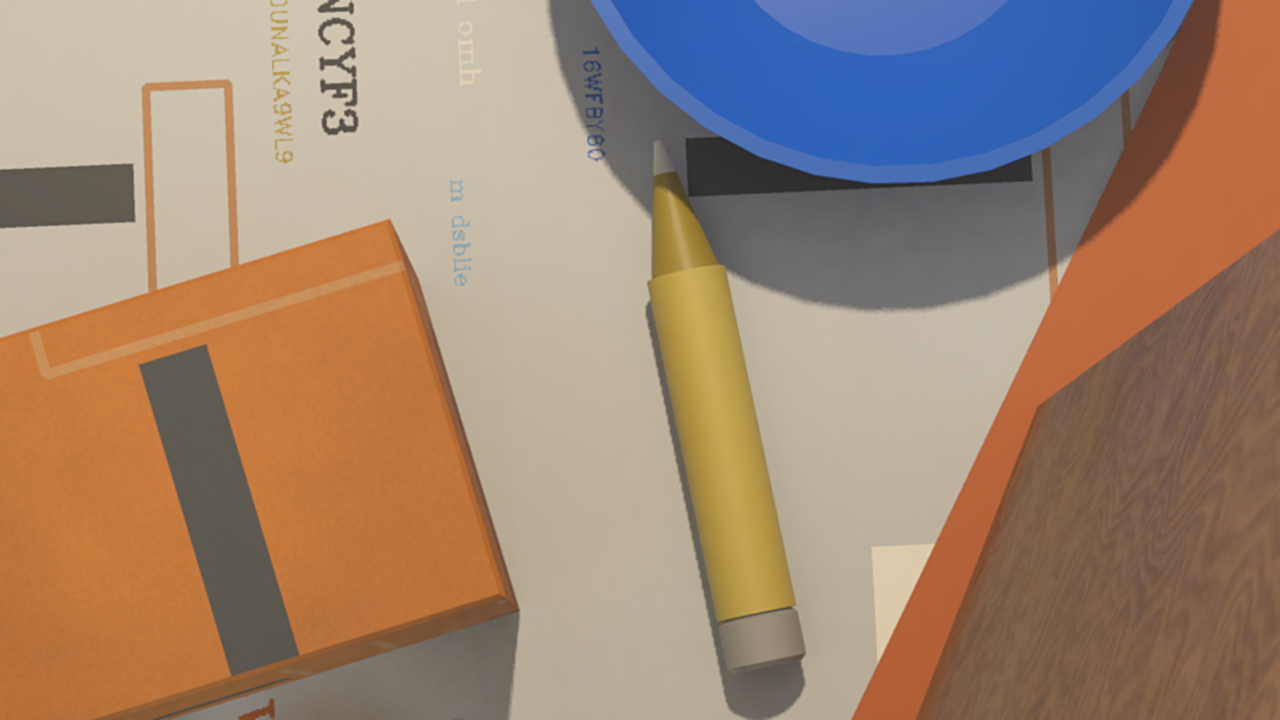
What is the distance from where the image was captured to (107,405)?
0.56 meters

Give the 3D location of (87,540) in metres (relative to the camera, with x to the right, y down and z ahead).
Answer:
(-0.087, 0.028, 0.562)

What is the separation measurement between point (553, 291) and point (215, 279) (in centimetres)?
9.7

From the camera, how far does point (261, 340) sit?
56.5 centimetres

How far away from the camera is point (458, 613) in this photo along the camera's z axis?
569mm

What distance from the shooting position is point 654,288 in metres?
0.64

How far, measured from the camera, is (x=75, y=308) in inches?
25.51

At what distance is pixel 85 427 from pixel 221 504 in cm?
2.5

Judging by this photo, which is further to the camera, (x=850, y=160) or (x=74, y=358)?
(x=850, y=160)

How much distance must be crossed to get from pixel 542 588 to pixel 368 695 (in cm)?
3.7

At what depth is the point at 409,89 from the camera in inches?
25.68

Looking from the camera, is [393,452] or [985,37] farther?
[985,37]

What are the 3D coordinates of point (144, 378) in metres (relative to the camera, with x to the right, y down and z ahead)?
(-0.078, 0.003, 0.565)

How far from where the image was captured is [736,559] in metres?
0.63

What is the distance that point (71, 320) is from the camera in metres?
0.57

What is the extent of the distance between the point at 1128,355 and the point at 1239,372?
127mm
